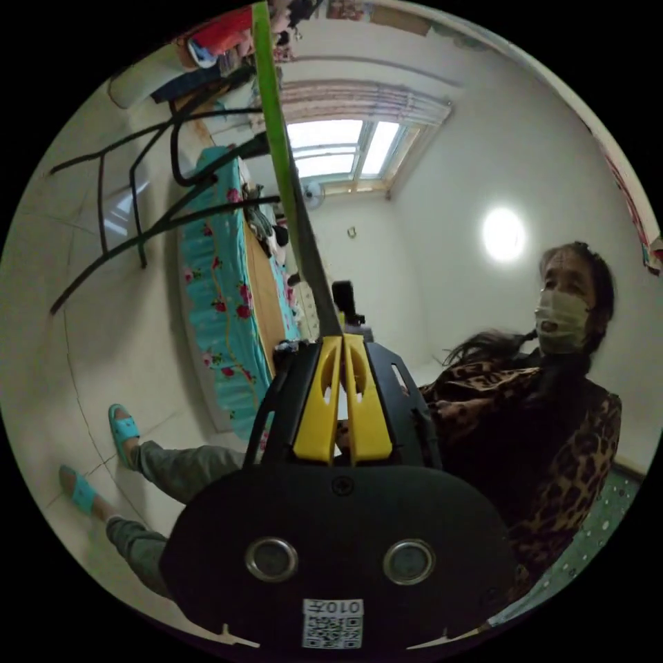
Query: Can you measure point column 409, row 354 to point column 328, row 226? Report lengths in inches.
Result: approximately 127.0 inches
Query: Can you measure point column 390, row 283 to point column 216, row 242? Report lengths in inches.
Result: approximately 137.1 inches
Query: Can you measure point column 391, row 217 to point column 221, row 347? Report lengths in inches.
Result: approximately 171.5 inches
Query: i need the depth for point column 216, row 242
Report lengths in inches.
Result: approximately 40.3 inches
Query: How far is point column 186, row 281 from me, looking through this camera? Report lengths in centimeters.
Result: approximately 102.3 centimeters
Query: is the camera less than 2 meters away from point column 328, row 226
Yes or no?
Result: no
